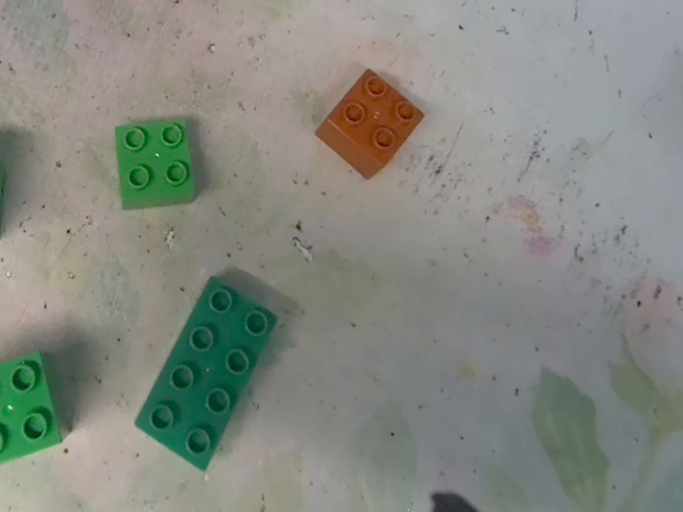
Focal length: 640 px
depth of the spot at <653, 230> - 35 cm
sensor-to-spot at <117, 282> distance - 27 cm
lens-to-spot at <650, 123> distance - 36 cm
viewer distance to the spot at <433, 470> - 30 cm
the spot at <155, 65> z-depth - 29 cm
